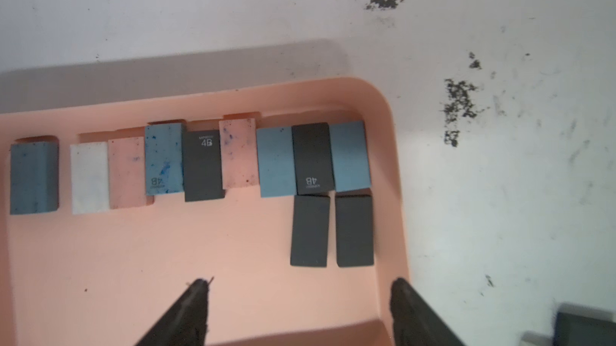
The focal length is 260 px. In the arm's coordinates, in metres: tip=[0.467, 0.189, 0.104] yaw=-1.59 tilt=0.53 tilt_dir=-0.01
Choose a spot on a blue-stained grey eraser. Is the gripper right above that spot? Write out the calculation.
Blue-stained grey eraser: pixel (35, 158)
Going straight down, the gripper lands at: (302, 235)
Error right in the picture ≈ -0.177 m
Error up in the picture ≈ 0.048 m
Picture right, in the arm's axes = (cos(yaw), sin(yaw)) = (cos(-1.59), sin(-1.59)) = (-0.019, -1.000)
Picture up, in the arm's axes = (-sin(yaw), cos(yaw)) = (1.000, -0.019)
Move = error right × picture right + error up × picture up = -0.177 × (-0.019, -1.000) + 0.048 × (1.000, -0.019) = (0.051, 0.176) m
New position = tip + move = (0.467, 0.189) + (0.051, 0.176) = (0.518, 0.365) m
Length of the move = √(0.051² + 0.176²) = 0.183 m
Lined up (within 0.02 m)? 0.183 ≥ 0.02, so no
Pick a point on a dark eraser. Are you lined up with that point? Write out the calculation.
Dark eraser: pixel (311, 216)
Going straight down, the gripper lands at: (302, 235)
Error right in the picture ≈ 0.006 m
Error up in the picture ≈ 0.012 m
Picture right, in the arm's axes = (cos(yaw), sin(yaw)) = (cos(-1.59), sin(-1.59)) = (-0.019, -1.000)
Picture up, in the arm's axes = (-sin(yaw), cos(yaw)) = (1.000, -0.019)
Move = error right × picture right + error up × picture up = 0.006 × (-0.019, -1.000) + 0.012 × (1.000, -0.019) = (0.012, -0.006) m
New position = tip + move = (0.467, 0.189) + (0.012, -0.006) = (0.479, 0.183) m
Length of the move = √(0.012² + (-0.006)²) = 0.013 m
Lined up (within 0.02 m)? 0.013 < 0.02, so yes
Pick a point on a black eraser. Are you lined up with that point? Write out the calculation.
Black eraser: pixel (311, 136)
Going straight down, the gripper lands at: (302, 235)
Error right in the picture ≈ 0.005 m
Error up in the picture ≈ 0.063 m
Picture right, in the arm's axes = (cos(yaw), sin(yaw)) = (cos(-1.59), sin(-1.59)) = (-0.019, -1.000)
Picture up, in the arm's axes = (-sin(yaw), cos(yaw)) = (1.000, -0.019)
Move = error right × picture right + error up × picture up = 0.005 × (-0.019, -1.000) + 0.063 × (1.000, -0.019) = (0.063, -0.006) m
New position = tip + move = (0.467, 0.189) + (0.063, -0.006) = (0.530, 0.183) m
Length of the move = √(0.063² + (-0.006)²) = 0.063 m
Lined up (within 0.02 m)? 0.063 ≥ 0.02, so no
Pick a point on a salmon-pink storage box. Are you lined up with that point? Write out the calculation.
Salmon-pink storage box: pixel (60, 284)
Going straight down, the gripper lands at: (302, 235)
Error right in the picture ≈ -0.166 m
Error up in the picture ≈ -0.033 m
Picture right, in the arm's axes = (cos(yaw), sin(yaw)) = (cos(-1.59), sin(-1.59)) = (-0.019, -1.000)
Picture up, in the arm's axes = (-sin(yaw), cos(yaw)) = (1.000, -0.019)
Move = error right × picture right + error up × picture up = -0.166 × (-0.019, -1.000) + (-0.033) × (1.000, -0.019) = (-0.030, 0.167) m
New position = tip + move = (0.467, 0.189) + (-0.030, 0.167) = (0.437, 0.356) m
Length of the move = √((-0.030)² + 0.167²) = 0.170 m
Lined up (within 0.02 m)? 0.170 ≥ 0.02, so no
